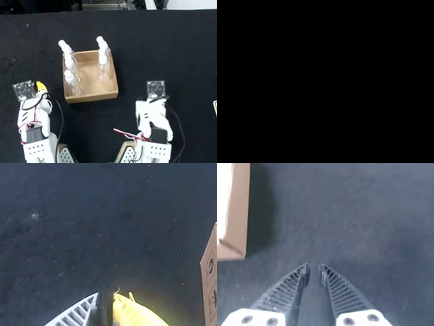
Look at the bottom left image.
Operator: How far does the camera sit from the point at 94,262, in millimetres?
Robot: About 248 mm.
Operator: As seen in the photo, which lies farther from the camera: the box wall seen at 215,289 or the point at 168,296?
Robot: The point at 168,296.
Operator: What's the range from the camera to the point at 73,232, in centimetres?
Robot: About 27.5 cm.
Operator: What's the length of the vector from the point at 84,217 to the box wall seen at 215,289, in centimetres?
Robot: About 16.1 cm.
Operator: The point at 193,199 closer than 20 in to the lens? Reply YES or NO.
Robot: YES.
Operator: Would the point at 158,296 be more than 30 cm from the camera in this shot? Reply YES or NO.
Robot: NO.
